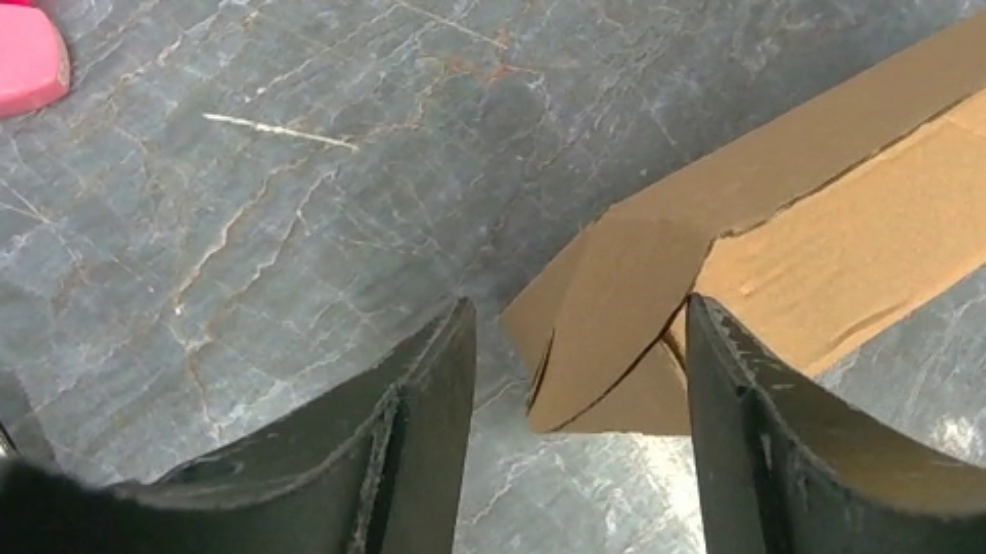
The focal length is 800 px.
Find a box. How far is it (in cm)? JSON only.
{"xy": [856, 205], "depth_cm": 20.9}
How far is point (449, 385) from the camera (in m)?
0.116
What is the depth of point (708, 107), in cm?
41.8
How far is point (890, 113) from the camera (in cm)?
22.7
